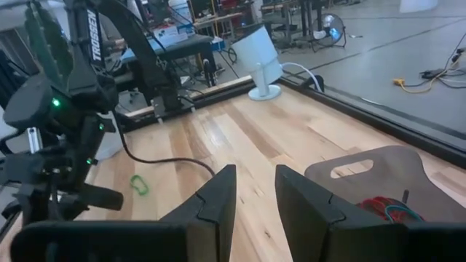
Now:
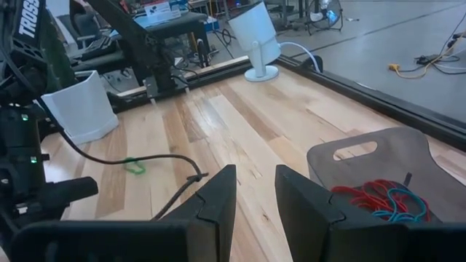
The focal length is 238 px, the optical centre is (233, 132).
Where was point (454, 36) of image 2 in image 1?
[458, 51]
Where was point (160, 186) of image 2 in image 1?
[166, 204]
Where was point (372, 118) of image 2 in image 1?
[372, 136]
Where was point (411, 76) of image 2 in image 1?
[417, 91]
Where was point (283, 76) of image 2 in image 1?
[285, 95]
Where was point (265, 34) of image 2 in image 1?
[267, 56]
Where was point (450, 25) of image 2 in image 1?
[453, 40]
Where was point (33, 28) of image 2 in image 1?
moved
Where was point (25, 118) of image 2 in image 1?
moved
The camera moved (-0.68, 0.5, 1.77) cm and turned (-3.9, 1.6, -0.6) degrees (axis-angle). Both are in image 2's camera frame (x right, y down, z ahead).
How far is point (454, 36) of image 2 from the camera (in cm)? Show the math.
Match in image 1: (458, 51)
Lens distortion: small
With the camera's turn undone = (458, 51) rotated by (3.9, -1.6, 0.6) degrees = (452, 37)
Parallax in x = 452 - 454 = -2 px, too small to triangulate
Depth ≈ 271.0 cm
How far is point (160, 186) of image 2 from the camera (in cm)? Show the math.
Match in image 1: (166, 204)
Lens distortion: small
With the camera's turn undone = (166, 204) rotated by (3.9, -1.6, 0.6) degrees = (159, 186)
Parallax in x = 159 - 160 = -1 px, too small to triangulate
Depth ≈ 39.7 cm
